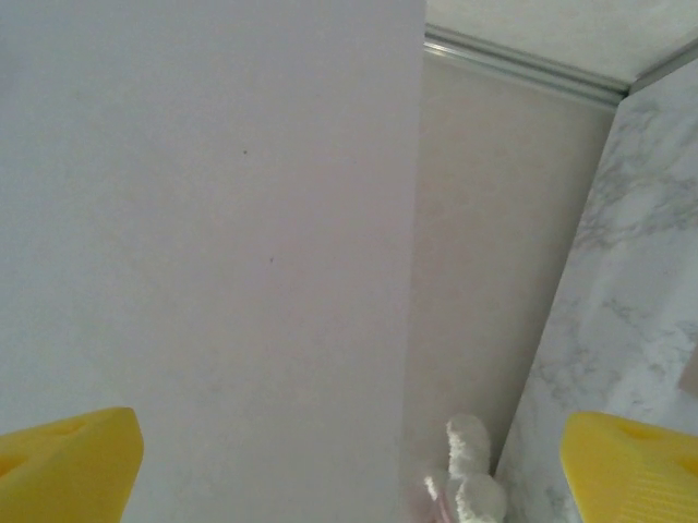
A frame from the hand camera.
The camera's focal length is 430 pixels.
Between the surface at (460, 98) and the surface at (581, 295), the object deeper in the scene is the surface at (460, 98).
Between the surface at (613, 376) and the surface at (600, 494), the object deeper in the scene is the surface at (613, 376).
Between the surface at (593, 403) and the surface at (482, 174), the object deeper in the scene is the surface at (482, 174).
The estimated depth of the surface at (666, 453) from the camera is 0.07 metres.
The straight-line distance between the surface at (482, 174) and the surface at (581, 295) is 0.27 metres.
Straight-line distance, the surface at (593, 403) to the surface at (600, 494): 0.53 metres.
The straight-line distance between the surface at (613, 376) and the surface at (460, 98) is 0.51 metres.
